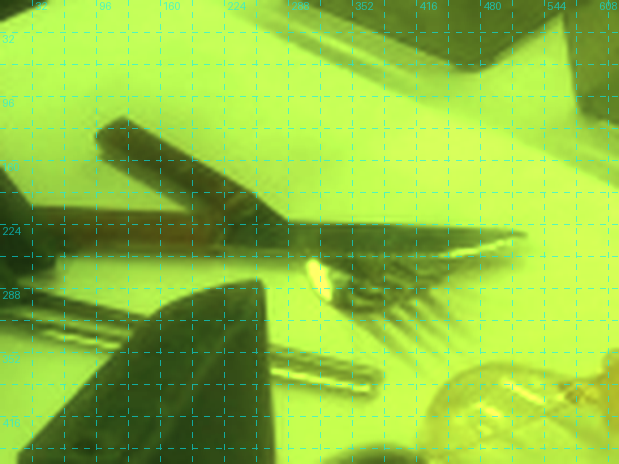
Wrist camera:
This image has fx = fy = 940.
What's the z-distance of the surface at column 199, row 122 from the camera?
40.6 centimeters.
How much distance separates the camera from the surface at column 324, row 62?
41.6 centimeters.
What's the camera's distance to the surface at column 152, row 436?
7.2 centimeters.
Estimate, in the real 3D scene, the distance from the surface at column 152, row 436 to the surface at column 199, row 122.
34.1 centimeters.
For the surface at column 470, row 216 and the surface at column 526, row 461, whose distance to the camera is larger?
The surface at column 470, row 216.
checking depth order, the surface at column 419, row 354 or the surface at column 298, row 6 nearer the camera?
The surface at column 419, row 354.
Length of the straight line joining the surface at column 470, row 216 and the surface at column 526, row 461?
10.2 centimeters.
